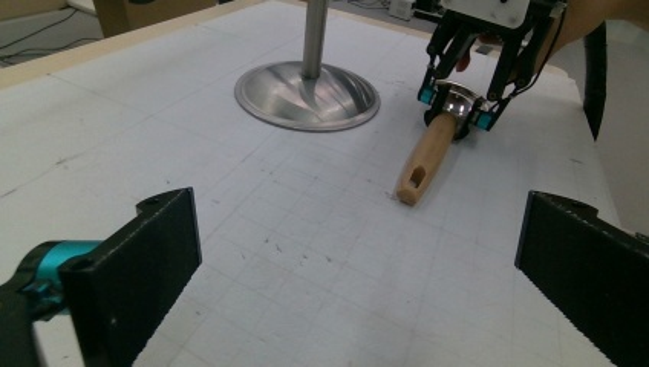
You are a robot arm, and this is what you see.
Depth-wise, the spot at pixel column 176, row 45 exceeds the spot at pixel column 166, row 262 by 325 mm.
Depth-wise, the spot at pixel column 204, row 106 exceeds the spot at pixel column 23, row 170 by 86 mm.
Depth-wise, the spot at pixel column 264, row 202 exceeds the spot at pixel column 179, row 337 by 71 mm.
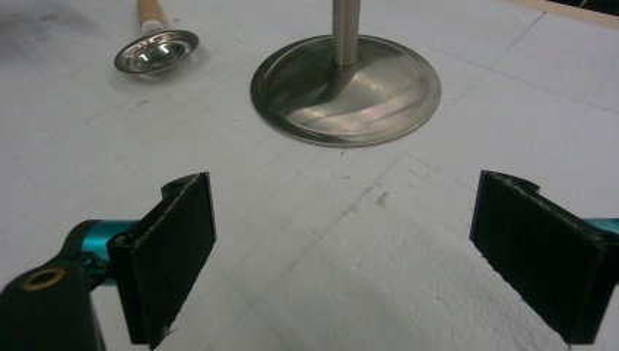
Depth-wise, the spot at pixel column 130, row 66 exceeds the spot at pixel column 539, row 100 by 52 mm.
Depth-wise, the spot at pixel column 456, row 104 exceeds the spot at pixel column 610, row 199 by 58 mm.
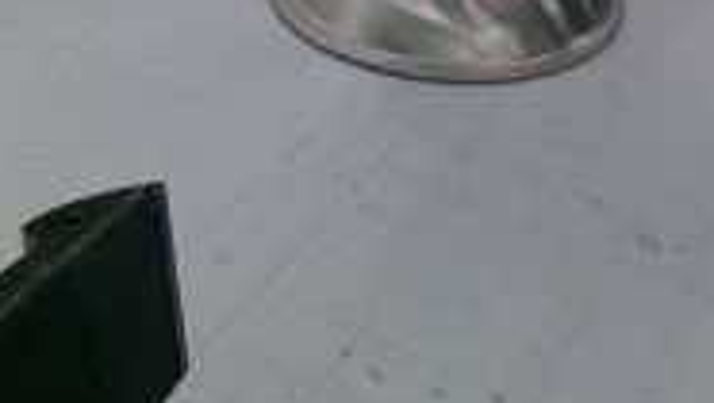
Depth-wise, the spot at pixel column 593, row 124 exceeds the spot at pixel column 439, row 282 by 54 mm.
